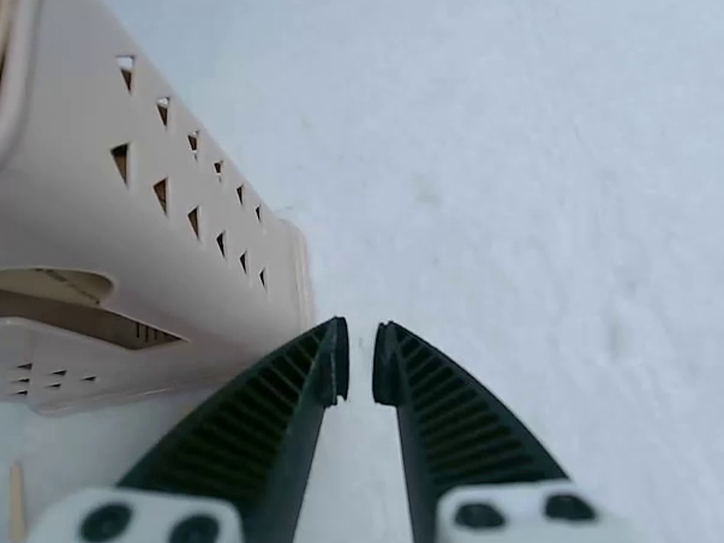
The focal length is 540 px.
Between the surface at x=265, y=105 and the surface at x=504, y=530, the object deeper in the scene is the surface at x=265, y=105.
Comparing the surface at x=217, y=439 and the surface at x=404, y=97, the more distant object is the surface at x=404, y=97.
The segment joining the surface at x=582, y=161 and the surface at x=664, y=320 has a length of 8 cm.
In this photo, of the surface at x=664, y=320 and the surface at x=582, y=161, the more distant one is the surface at x=582, y=161.
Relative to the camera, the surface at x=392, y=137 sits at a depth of 28 cm.
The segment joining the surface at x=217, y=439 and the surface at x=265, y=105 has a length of 25 cm.
